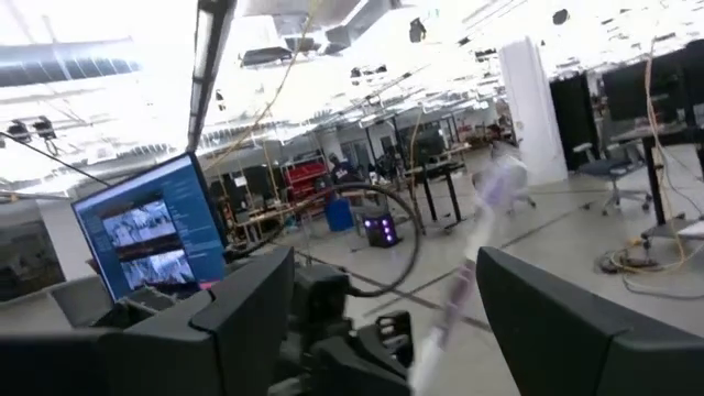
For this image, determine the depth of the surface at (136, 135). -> 15.1 feet
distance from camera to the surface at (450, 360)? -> 7.6 feet
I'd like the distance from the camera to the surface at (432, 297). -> 10.7 feet
